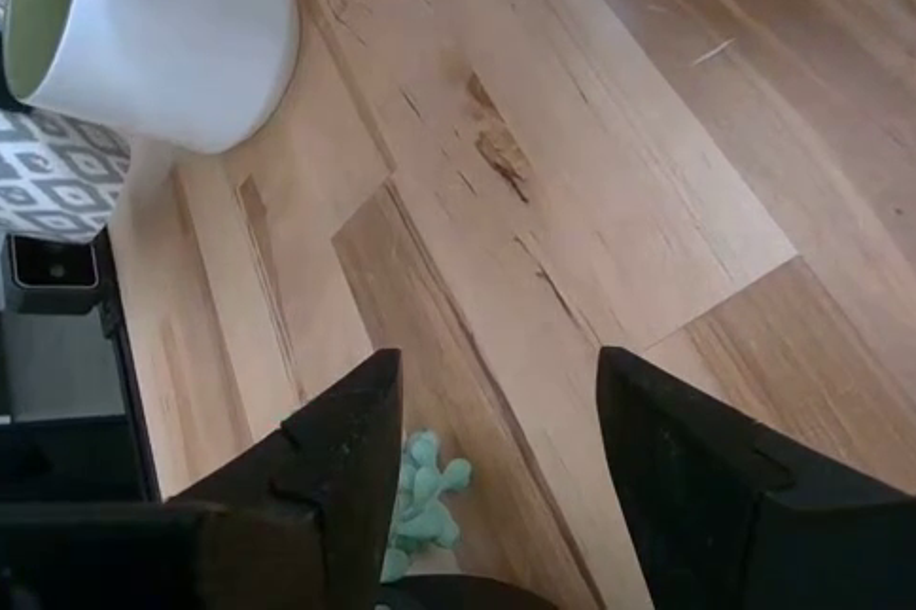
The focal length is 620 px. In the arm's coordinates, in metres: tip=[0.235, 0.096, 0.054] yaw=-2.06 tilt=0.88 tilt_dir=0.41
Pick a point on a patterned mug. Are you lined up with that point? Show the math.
Patterned mug: pixel (14, 173)
Going straight down, the gripper lands at: (661, 370)
Error right in the picture ≈ -0.263 m
Error up in the picture ≈ 0.085 m
Picture right, in the arm's axes = (cos(yaw), sin(yaw)) = (cos(-2.06), sin(-2.06)) = (-0.470, -0.883)
Picture up, in the arm's axes = (-sin(yaw), cos(yaw)) = (0.883, -0.470)
Move = error right × picture right + error up × picture up = -0.263 × (-0.470, -0.883) + 0.085 × (0.883, -0.470) = (0.199, 0.192) m
Goal = tip + move = (0.235, 0.096) + (0.199, 0.192) = (0.434, 0.288) m
Distance to move = √(0.199² + 0.192²) = 0.277 m
Lined up (within 0.02 m)? 0.277 ≥ 0.02, so no
